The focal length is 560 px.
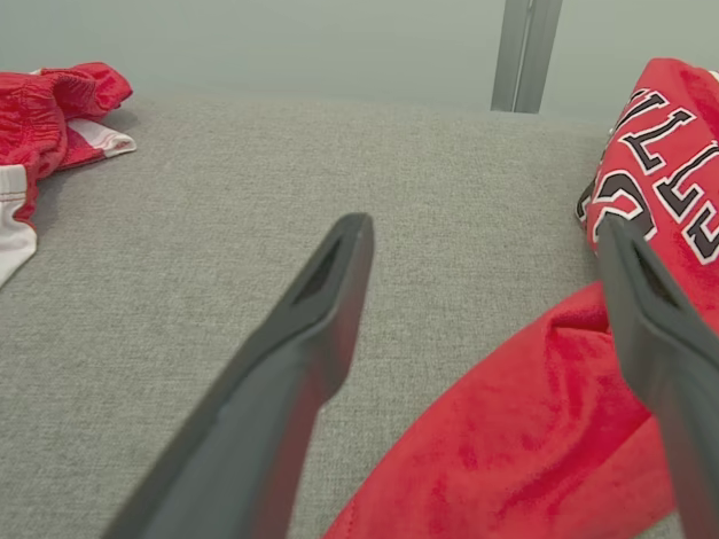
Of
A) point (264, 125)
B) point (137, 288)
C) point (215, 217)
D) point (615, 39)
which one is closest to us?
point (137, 288)

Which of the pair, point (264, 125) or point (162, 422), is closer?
point (162, 422)

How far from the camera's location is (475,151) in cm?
38.6

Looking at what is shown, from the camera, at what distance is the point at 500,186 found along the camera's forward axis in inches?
13.66

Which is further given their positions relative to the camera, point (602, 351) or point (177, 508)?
point (602, 351)

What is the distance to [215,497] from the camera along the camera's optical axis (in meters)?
0.067

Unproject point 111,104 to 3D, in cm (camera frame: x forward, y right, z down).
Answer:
(40.0, -16.5, -11.2)

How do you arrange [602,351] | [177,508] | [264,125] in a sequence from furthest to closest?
1. [264,125]
2. [602,351]
3. [177,508]

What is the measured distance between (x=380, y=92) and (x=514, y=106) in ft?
0.637

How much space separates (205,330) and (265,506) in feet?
0.646

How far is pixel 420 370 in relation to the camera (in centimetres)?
23.9

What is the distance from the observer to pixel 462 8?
0.689 m

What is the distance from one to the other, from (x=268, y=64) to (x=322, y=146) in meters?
0.431

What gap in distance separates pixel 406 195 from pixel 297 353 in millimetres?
265

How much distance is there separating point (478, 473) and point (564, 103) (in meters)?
0.693

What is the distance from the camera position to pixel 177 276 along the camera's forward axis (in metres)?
0.287

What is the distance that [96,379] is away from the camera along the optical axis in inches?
9.63

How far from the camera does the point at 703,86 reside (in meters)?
0.316

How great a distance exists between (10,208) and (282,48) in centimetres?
52.5

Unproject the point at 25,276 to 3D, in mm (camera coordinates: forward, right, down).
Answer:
(293, -154, 2)

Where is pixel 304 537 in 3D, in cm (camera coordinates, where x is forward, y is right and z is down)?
(19.6, -1.7, 8.6)

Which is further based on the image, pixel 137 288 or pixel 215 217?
pixel 215 217

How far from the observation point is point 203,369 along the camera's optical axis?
0.804 feet
